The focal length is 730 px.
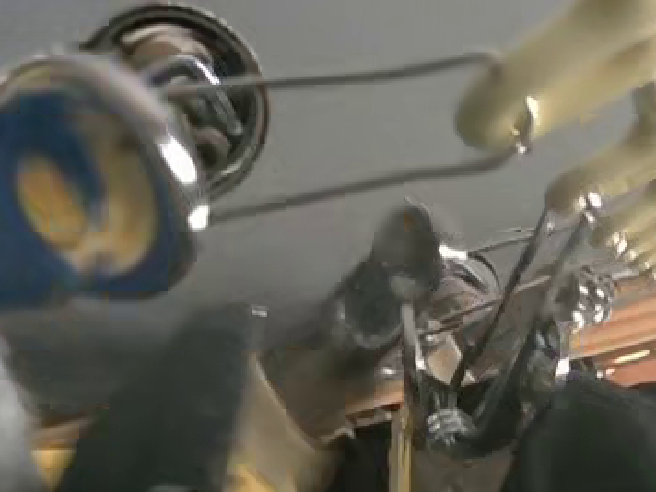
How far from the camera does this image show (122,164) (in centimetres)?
8.4

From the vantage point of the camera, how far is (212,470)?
7.2cm

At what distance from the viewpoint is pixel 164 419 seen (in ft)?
0.266

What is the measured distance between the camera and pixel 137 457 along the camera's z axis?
78 mm

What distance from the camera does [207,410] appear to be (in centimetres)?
8.0

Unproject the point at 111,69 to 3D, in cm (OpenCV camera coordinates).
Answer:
(-2.4, -2.0, 8.3)

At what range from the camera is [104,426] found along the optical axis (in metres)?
0.084

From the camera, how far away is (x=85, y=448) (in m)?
0.080

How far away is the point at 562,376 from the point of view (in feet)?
0.317

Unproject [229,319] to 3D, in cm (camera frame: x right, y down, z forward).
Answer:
(-1.4, 1.0, 9.9)

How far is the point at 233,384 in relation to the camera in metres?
0.084
